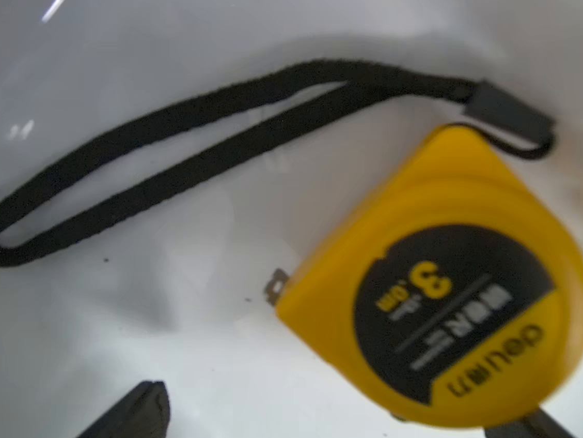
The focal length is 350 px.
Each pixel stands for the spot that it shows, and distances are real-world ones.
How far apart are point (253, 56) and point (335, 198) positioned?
0.120ft

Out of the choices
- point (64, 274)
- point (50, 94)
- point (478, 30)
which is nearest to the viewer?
point (478, 30)

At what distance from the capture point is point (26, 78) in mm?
91

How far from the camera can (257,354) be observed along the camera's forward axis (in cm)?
11.2

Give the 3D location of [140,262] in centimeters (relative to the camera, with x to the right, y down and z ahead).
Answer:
(-4.3, 1.2, 10.7)

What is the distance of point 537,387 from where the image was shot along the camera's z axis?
0.058 meters

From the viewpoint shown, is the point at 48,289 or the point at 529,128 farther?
the point at 48,289

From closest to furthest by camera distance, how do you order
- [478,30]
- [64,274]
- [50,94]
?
1. [478,30]
2. [50,94]
3. [64,274]

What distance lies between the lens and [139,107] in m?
0.089

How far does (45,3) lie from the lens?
8.4 cm

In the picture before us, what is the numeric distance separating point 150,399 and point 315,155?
7.2 cm

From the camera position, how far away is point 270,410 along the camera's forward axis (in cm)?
12.0

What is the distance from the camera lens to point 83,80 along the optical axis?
0.291 ft

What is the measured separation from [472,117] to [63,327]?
0.131 metres

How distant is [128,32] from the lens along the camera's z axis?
82 mm

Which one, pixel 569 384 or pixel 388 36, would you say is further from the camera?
pixel 569 384

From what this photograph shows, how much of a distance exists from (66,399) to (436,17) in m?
0.143

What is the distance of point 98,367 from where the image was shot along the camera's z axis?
0.398 ft

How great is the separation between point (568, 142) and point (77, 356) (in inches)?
5.90

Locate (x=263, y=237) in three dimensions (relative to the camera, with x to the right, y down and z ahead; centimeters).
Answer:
(-0.7, 0.4, 9.6)

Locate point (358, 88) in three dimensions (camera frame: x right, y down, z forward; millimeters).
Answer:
(15, -28, 76)

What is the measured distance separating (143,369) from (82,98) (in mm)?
81

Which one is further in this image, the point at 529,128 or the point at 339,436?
the point at 339,436
